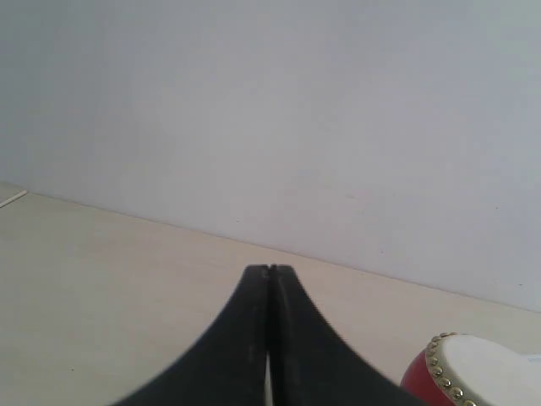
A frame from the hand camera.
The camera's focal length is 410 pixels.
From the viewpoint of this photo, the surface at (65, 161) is 67.1cm away.
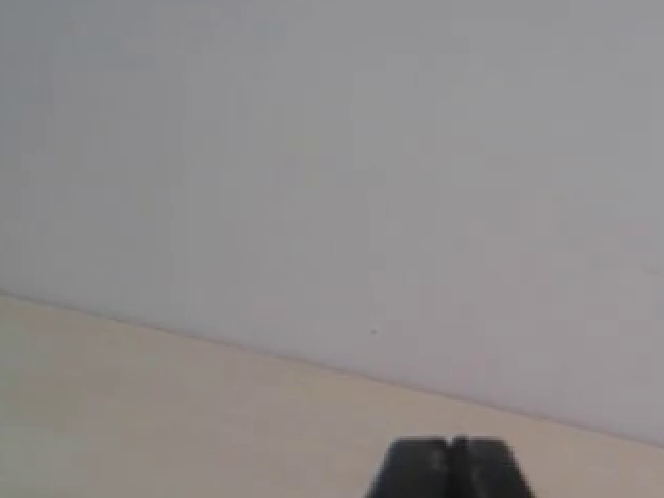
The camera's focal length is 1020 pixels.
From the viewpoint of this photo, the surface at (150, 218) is 69.0cm away.
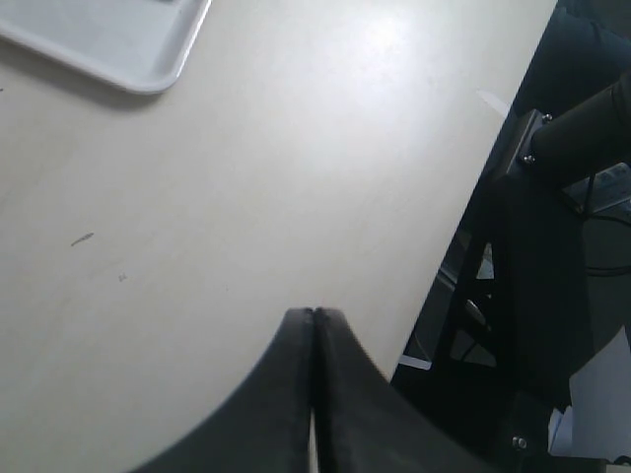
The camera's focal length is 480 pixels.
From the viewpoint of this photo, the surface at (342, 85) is 42.9cm away.
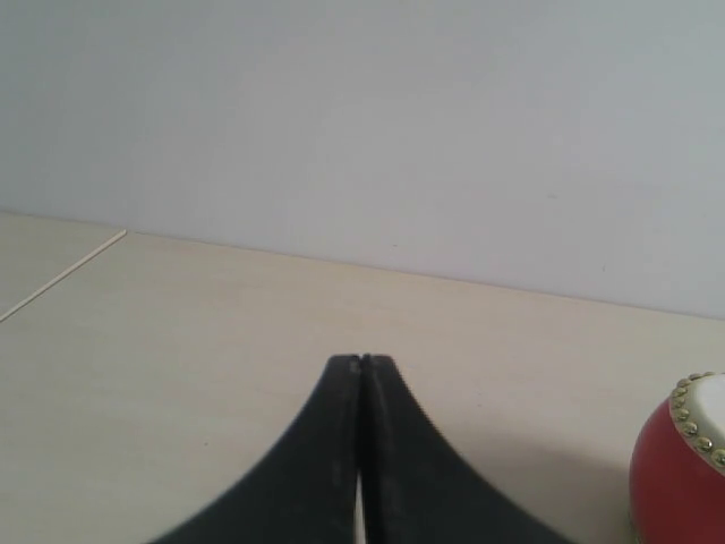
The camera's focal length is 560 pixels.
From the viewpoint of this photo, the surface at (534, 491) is 39.6cm away.
